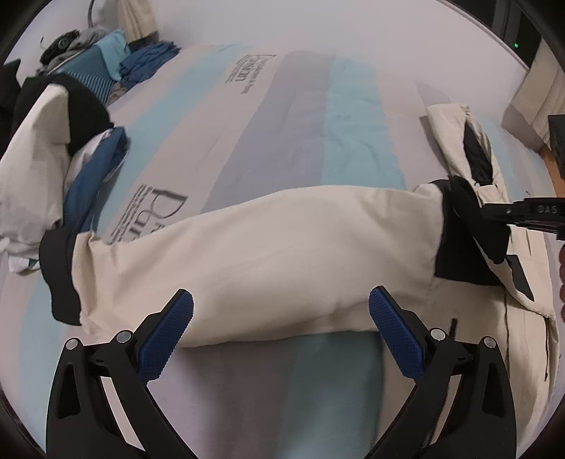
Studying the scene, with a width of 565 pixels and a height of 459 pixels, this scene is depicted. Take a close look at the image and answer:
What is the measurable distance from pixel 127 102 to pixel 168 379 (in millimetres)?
730

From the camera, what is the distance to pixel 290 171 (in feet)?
1.049

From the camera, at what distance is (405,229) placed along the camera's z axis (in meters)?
0.233

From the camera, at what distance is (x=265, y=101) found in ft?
1.360

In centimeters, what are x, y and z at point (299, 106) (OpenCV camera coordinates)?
(3.9, -27.1, 40.8)

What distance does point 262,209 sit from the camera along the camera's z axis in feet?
0.808

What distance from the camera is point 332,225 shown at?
0.239 metres

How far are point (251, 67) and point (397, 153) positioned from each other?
0.464 meters

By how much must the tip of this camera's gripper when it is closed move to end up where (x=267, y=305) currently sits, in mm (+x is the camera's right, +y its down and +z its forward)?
(-12, 29, 56)

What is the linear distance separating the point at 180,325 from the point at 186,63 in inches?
32.52

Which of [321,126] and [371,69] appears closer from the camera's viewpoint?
[321,126]

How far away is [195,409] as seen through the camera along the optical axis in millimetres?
152

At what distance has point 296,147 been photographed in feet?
1.134

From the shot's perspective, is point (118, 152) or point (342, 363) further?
point (118, 152)

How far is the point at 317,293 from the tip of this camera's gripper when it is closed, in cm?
7.2

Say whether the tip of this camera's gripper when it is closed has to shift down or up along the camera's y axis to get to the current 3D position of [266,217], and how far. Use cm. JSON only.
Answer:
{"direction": "up", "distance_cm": 5.3}

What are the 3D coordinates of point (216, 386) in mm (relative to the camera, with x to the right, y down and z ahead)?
(-64, 150, 168)

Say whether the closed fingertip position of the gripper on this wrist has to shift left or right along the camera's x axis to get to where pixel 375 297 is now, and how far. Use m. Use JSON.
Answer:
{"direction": "right", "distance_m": 0.050}

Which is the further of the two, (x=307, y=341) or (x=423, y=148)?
(x=423, y=148)

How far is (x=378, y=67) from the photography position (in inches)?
20.96

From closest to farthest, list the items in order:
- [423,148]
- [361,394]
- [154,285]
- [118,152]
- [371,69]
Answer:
[361,394] → [154,285] → [118,152] → [423,148] → [371,69]

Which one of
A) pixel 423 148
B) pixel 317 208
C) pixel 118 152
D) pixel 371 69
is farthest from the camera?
pixel 371 69

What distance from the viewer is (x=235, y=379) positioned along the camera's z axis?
0.569ft

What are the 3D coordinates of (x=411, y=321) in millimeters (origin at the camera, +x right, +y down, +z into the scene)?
(56, 38, 76)

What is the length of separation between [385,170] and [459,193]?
0.149 meters

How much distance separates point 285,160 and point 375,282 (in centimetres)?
22.7

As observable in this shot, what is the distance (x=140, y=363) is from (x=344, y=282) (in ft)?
0.587
